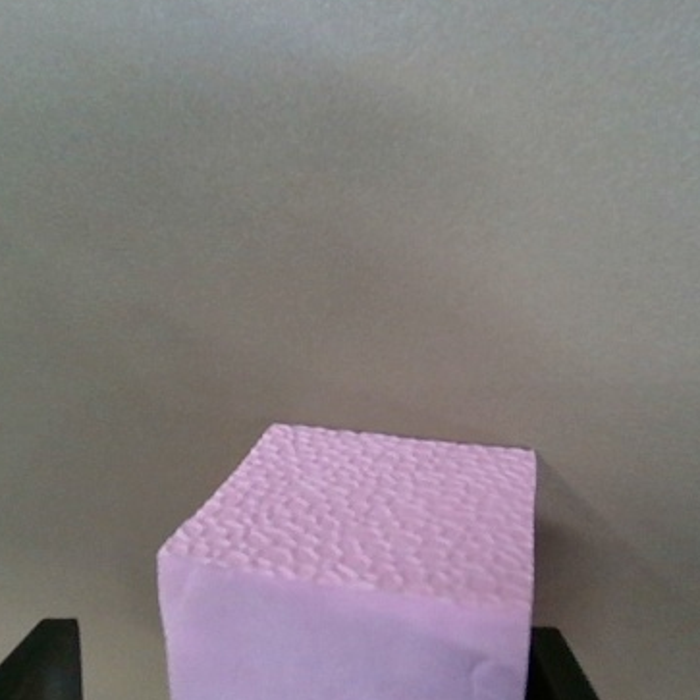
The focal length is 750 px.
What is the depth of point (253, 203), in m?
0.16
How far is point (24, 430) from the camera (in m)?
0.19
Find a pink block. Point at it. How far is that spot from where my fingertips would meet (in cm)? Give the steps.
Where the fingertips would meet: pixel (302, 663), depth ≈ 16.4 cm
Pink block: pixel (346, 592), depth ≈ 11.1 cm
Ahead = object depth - fingertip depth = 11.1 - 16.4 = -5.3 cm
Right of the fingertips ≈ 1.0 cm
Down from the fingertips ≈ -3.1 cm
Straight-line distance = sqrt(ahead^2 + right^2 + down^2) = sqrt((-5.3)^2 + 1.0^2 + (-3.1)^2) = 6.2 cm
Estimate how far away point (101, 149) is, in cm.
16.0
